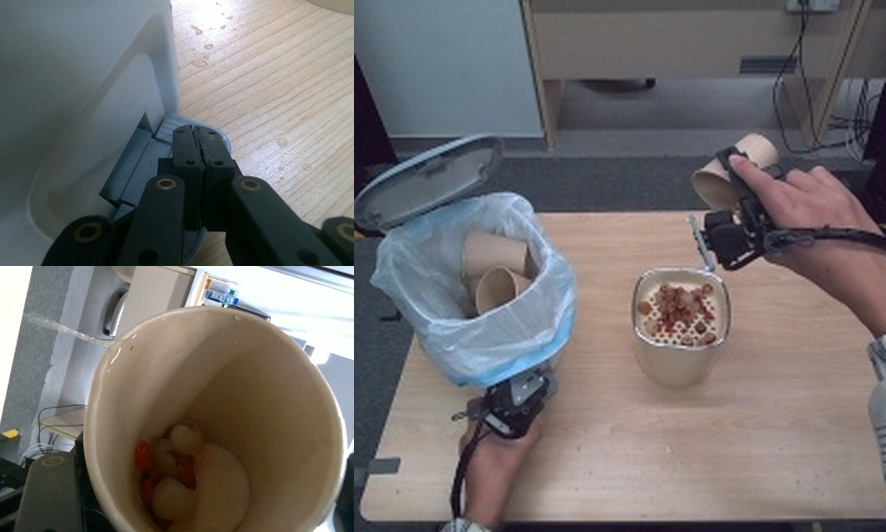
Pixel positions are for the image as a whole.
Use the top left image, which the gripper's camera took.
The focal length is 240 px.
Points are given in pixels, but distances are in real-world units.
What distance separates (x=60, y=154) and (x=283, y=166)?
0.10 m

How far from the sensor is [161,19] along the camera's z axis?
0.08m

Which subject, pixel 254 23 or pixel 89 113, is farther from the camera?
pixel 254 23

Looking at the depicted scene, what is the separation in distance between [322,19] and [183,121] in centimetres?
13.7

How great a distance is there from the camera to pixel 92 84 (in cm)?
6.6

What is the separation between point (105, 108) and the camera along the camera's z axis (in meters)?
0.08

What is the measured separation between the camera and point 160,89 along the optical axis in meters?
0.11

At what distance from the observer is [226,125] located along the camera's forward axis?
134 millimetres

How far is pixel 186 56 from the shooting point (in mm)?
168

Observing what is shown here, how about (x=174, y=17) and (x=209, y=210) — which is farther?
(x=174, y=17)

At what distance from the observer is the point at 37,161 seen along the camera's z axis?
0.197 ft

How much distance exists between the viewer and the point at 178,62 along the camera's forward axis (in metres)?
0.17

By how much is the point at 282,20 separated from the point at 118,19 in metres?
0.15

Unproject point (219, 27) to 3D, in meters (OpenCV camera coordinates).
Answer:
(0.032, -0.080, 0.182)

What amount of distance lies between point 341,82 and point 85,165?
146 millimetres

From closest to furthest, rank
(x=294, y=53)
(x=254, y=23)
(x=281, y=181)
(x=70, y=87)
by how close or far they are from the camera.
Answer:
1. (x=70, y=87)
2. (x=281, y=181)
3. (x=294, y=53)
4. (x=254, y=23)

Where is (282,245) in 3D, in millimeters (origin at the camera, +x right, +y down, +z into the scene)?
(21, 23, 49)
